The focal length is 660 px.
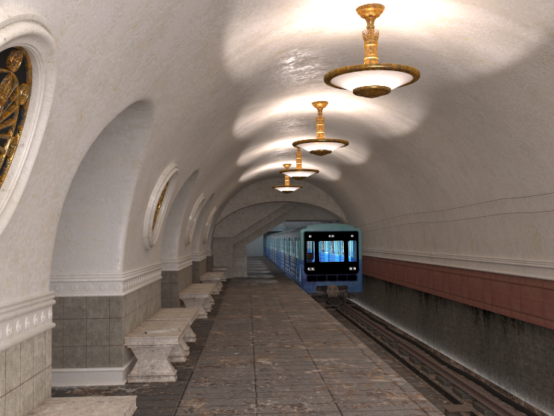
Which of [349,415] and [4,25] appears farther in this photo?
[349,415]

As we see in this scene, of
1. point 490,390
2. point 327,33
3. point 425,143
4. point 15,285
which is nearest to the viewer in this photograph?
point 15,285

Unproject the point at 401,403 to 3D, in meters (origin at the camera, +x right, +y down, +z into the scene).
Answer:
(1.18, 1.86, 6.33)

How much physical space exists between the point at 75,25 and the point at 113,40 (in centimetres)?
63

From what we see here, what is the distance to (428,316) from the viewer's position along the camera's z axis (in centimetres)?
1580

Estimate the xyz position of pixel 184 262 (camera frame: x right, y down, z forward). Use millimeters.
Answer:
(-2050, 1215, 14691)

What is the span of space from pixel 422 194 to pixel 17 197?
11.9 meters

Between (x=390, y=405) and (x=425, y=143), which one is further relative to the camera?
(x=425, y=143)

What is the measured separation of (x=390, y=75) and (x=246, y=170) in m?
13.1

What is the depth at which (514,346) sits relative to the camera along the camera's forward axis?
35.0 feet

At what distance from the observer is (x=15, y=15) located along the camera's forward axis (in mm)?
2825

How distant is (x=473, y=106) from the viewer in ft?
30.1

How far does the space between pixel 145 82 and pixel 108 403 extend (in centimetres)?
258

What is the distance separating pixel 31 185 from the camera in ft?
13.2

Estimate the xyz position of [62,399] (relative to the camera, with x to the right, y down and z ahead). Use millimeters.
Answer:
(-1466, 1305, 4552)

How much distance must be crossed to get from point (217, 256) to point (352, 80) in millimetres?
21293

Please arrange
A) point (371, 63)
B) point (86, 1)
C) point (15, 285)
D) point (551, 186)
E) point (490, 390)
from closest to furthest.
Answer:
point (86, 1)
point (15, 285)
point (371, 63)
point (551, 186)
point (490, 390)

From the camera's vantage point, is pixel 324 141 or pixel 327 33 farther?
pixel 324 141

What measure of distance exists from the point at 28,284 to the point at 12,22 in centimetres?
192

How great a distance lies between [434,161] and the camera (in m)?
12.5

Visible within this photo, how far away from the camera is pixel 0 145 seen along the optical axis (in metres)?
3.60

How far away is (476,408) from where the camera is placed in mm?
9990

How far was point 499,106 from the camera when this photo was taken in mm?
8578
